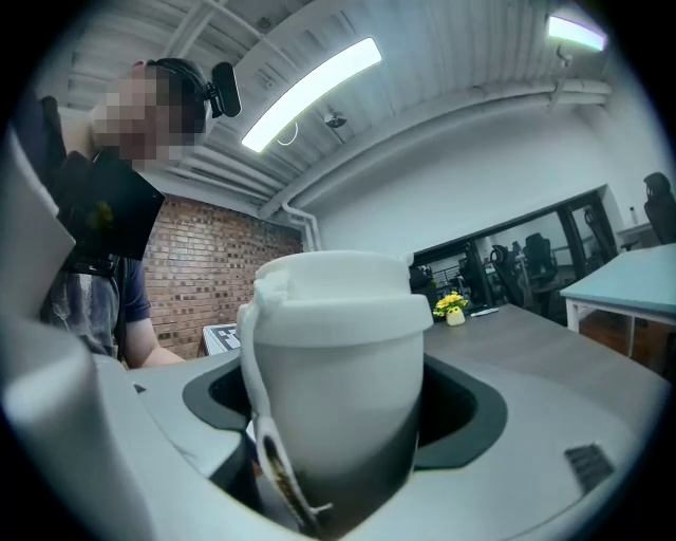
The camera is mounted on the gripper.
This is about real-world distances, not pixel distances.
Straight-line distance, the spot at pixel (x=306, y=125) to the spot at pixel (x=363, y=234): 4.8 ft.
The spot at pixel (x=252, y=172) appears at a camera distance of 4.6 ft.
Seen from the camera, the spot at pixel (x=367, y=381) lies at a depth of 0.2 ft.
Looking through the camera, the spot at pixel (x=348, y=126) is about 4.9 ft away.
In camera coordinates, the spot at pixel (x=306, y=125) has a depth of 4.5 ft.
The range from the camera to the spot at pixel (x=409, y=207) is 5.7 ft.
